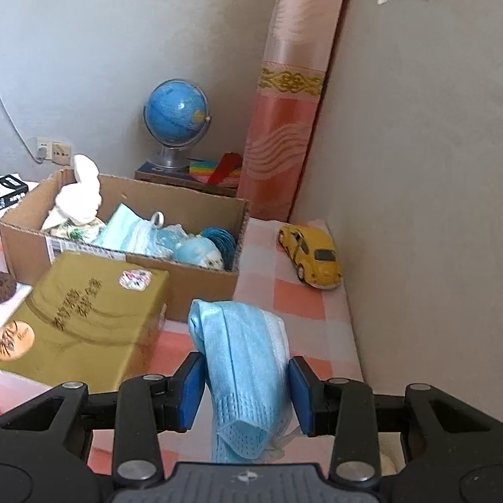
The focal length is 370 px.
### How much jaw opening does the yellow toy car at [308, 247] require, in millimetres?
approximately 53 mm

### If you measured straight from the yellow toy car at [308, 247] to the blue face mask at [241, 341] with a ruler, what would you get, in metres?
approximately 0.293 m

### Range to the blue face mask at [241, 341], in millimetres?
approximately 131 mm

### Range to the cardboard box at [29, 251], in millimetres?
approximately 288 mm

